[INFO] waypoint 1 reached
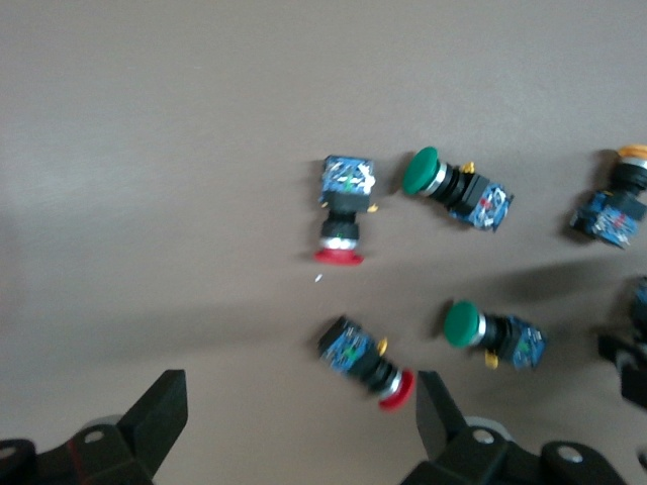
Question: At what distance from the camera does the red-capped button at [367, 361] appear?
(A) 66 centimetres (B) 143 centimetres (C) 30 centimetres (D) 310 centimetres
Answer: C

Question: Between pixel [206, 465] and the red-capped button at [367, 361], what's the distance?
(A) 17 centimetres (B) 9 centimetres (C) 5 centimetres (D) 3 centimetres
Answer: A

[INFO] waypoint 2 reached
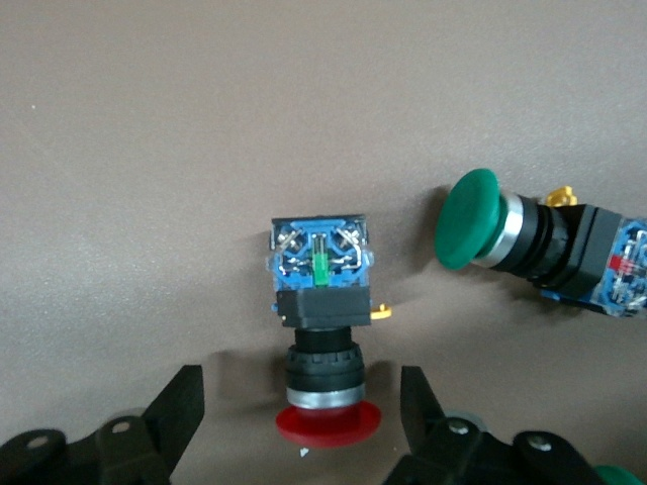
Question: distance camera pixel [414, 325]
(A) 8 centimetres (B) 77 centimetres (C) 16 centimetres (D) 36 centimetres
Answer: C

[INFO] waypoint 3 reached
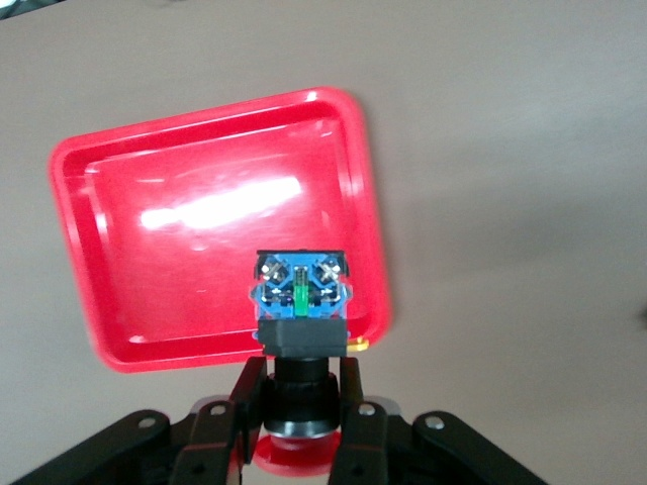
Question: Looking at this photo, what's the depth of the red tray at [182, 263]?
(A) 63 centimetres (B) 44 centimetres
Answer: B

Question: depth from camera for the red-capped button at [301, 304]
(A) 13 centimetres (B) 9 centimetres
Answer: A

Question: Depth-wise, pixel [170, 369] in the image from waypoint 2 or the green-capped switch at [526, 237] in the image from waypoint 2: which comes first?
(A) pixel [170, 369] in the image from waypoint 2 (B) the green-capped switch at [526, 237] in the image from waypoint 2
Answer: B

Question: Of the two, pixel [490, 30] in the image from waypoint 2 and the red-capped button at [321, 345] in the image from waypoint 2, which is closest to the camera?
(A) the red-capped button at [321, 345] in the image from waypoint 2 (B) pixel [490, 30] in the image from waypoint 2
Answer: A

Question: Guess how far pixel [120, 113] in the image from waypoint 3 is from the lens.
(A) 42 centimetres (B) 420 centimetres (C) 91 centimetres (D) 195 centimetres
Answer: A

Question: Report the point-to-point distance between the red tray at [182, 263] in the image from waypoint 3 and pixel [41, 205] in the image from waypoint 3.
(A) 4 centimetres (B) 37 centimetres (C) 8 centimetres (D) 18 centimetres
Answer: D

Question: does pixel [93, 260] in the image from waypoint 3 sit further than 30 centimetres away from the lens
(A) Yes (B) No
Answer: A

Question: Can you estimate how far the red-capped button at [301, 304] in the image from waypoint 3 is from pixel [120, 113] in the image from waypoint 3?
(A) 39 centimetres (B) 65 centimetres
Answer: A

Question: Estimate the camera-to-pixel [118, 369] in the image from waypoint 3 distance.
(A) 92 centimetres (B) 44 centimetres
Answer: B

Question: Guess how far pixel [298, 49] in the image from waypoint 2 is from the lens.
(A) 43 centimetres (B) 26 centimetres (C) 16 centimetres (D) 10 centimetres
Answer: C

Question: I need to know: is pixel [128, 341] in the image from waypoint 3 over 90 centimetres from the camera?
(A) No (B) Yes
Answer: A

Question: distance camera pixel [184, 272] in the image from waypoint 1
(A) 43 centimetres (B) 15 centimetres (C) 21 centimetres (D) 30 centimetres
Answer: D

